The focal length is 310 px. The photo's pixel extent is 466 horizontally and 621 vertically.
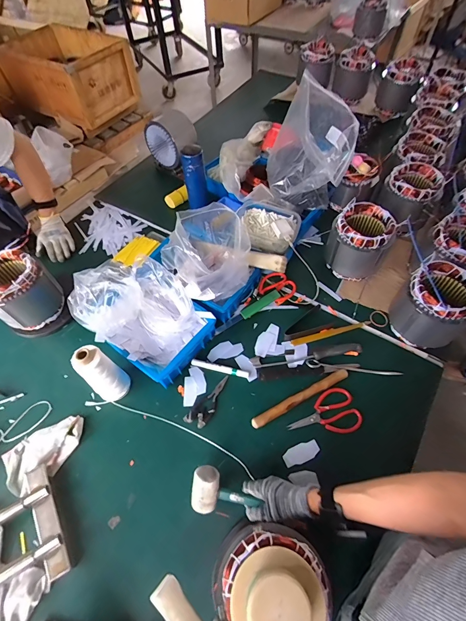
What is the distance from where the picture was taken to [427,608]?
0.242 m

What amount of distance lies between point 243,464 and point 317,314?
40.8cm

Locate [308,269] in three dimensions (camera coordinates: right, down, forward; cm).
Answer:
(19.8, -10.8, 82.7)

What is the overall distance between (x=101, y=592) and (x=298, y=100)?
107.1 centimetres

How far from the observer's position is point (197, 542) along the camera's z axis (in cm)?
58.6

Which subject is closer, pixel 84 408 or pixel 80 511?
pixel 80 511

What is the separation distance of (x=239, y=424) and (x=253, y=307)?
0.986ft

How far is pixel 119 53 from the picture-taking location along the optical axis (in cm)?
218.8

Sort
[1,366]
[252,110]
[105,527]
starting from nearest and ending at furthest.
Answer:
[105,527] < [1,366] < [252,110]

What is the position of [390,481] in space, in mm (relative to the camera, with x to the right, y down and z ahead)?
(216, 234, 431)

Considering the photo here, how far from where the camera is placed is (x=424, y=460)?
134.6 centimetres

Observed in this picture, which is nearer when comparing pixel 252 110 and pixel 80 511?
pixel 80 511

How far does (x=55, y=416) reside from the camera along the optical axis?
2.317 ft

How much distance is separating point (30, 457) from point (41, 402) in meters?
0.122

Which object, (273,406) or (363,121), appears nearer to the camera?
(273,406)

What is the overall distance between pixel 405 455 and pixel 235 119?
156.0 centimetres

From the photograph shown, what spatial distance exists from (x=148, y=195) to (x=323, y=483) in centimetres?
108.0

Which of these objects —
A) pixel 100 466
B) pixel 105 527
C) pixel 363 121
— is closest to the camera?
pixel 105 527

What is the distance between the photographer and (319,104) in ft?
2.639

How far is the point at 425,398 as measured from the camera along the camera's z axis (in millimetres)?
704

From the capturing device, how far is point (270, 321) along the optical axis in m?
0.818

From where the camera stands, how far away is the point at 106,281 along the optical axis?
0.750 meters

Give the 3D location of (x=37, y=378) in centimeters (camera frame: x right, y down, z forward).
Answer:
(-47.3, 16.4, 76.2)
